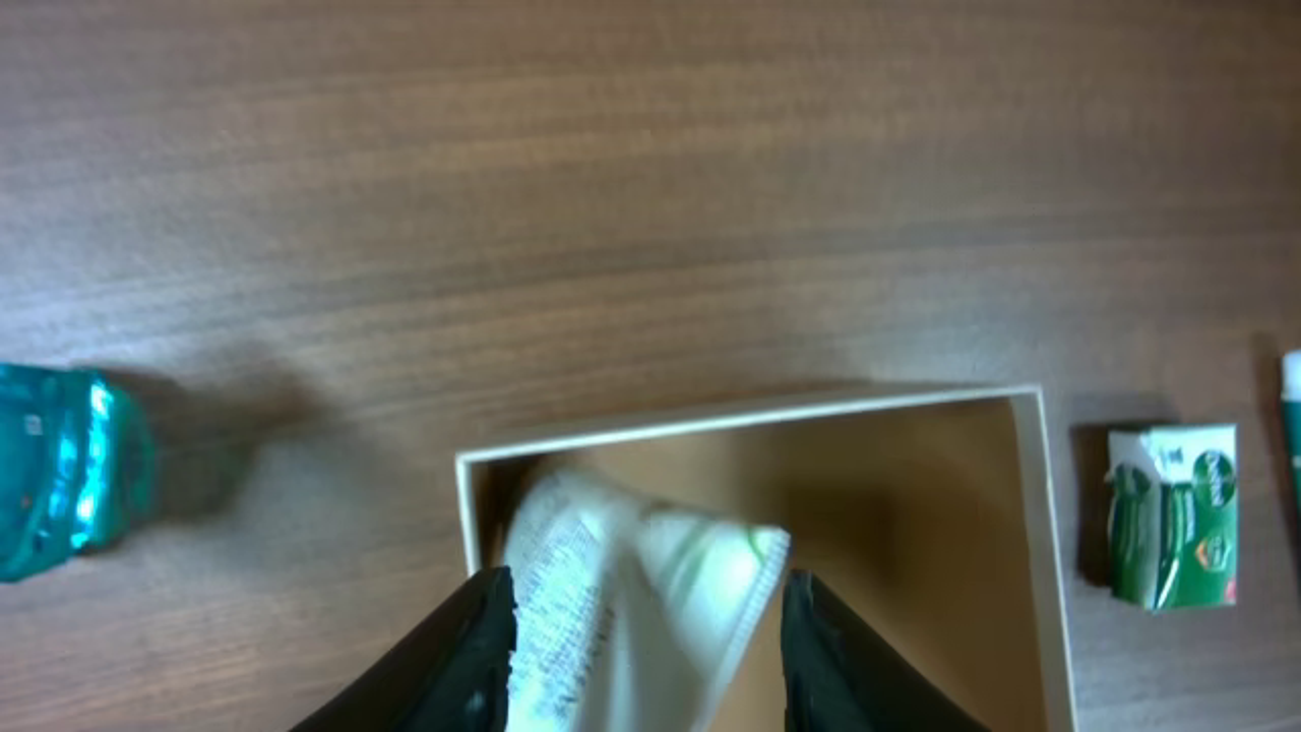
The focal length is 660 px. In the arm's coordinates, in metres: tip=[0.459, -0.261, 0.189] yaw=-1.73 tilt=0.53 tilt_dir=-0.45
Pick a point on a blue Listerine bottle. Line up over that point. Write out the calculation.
Blue Listerine bottle: at (74, 434)
Where the gripper would land: (573, 467)
Gap right in the picture ~ -0.179 m
Gap up in the picture ~ 0.015 m
Picture right, in the arm's axes = (cos(yaw), sin(yaw)) = (cos(-1.73), sin(-1.73)) = (-0.159, -0.987)
Picture up, in the arm's axes = (-sin(yaw), cos(yaw)) = (0.987, -0.159)
Move = gap right * picture right + gap up * picture up = -0.179 * (-0.159, -0.987) + 0.015 * (0.987, -0.159) = (0.043, 0.174) m
Target = tip + move = (0.459, -0.261) + (0.043, 0.174) = (0.502, -0.087) m
Length of the move = sqrt(0.043**2 + 0.174**2) = 0.179 m
Lined up before moving (within 0.02 m)? 0.179 >= 0.02, so no
